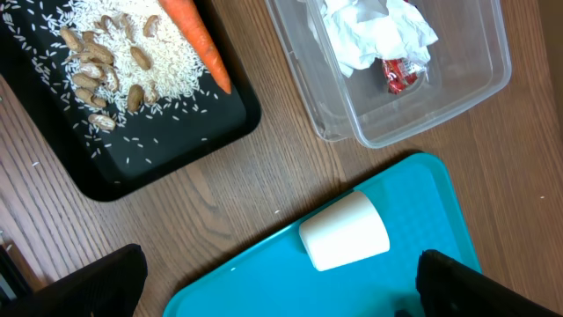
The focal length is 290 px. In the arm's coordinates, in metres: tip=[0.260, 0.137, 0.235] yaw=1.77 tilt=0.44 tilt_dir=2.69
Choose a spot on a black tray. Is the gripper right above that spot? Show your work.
Black tray: at (192, 136)
Going straight down, the gripper lands at: (222, 165)
Gap right in the picture ~ -0.032 m
Gap up in the picture ~ 0.033 m
Picture right, in the arm's axes = (cos(yaw), sin(yaw)) = (cos(1.77), sin(1.77)) = (-0.198, 0.980)
Picture up, in the arm's axes = (-sin(yaw), cos(yaw)) = (-0.980, -0.198)
Move = gap right * picture right + gap up * picture up = -0.032 * (-0.198, 0.980) + 0.033 * (-0.980, -0.198) = (-0.026, -0.038) m
Goal = tip + move = (0.260, 0.137) + (-0.026, -0.038) = (0.234, 0.099) m
Distance to move = sqrt((-0.026)**2 + (-0.038)**2) = 0.046 m
Lined up (within 0.02 m)? 0.046 >= 0.02, so no
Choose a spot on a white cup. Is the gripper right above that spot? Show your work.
White cup: at (343, 233)
Going straight down, the gripper lands at: (222, 165)
Gap right in the picture ~ 0.128 m
Gap up in the picture ~ -0.072 m
Picture right, in the arm's axes = (cos(yaw), sin(yaw)) = (cos(1.77), sin(1.77)) = (-0.198, 0.980)
Picture up, in the arm's axes = (-sin(yaw), cos(yaw)) = (-0.980, -0.198)
Move = gap right * picture right + gap up * picture up = 0.128 * (-0.198, 0.980) + (-0.072) * (-0.980, -0.198) = (0.045, 0.140) m
Goal = tip + move = (0.260, 0.137) + (0.045, 0.140) = (0.305, 0.277) m
Distance to move = sqrt(0.045**2 + 0.140**2) = 0.147 m
Lined up (within 0.02 m)? 0.147 >= 0.02, so no
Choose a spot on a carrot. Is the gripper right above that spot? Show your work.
Carrot: at (190, 31)
Going straight down, the gripper lands at: (222, 165)
Gap right in the picture ~ -0.032 m
Gap up in the picture ~ 0.137 m
Picture right, in the arm's axes = (cos(yaw), sin(yaw)) = (cos(1.77), sin(1.77)) = (-0.198, 0.980)
Picture up, in the arm's axes = (-sin(yaw), cos(yaw)) = (-0.980, -0.198)
Move = gap right * picture right + gap up * picture up = -0.032 * (-0.198, 0.980) + 0.137 * (-0.980, -0.198) = (-0.128, -0.058) m
Goal = tip + move = (0.260, 0.137) + (-0.128, -0.058) = (0.132, 0.079) m
Distance to move = sqrt((-0.128)**2 + (-0.058)**2) = 0.141 m
Lined up (within 0.02 m)? 0.141 >= 0.02, so no
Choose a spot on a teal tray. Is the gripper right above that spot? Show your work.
Teal tray: at (268, 283)
Going straight down, the gripper lands at: (222, 165)
Gap right in the picture ~ 0.056 m
Gap up in the picture ~ -0.150 m
Picture right, in the arm's axes = (cos(yaw), sin(yaw)) = (cos(1.77), sin(1.77)) = (-0.198, 0.980)
Picture up, in the arm's axes = (-sin(yaw), cos(yaw)) = (-0.980, -0.198)
Move = gap right * picture right + gap up * picture up = 0.056 * (-0.198, 0.980) + (-0.150) * (-0.980, -0.198) = (0.136, 0.085) m
Goal = tip + move = (0.260, 0.137) + (0.136, 0.085) = (0.396, 0.222) m
Distance to move = sqrt(0.136**2 + 0.085**2) = 0.160 m
Lined up (within 0.02 m)? 0.160 >= 0.02, so no
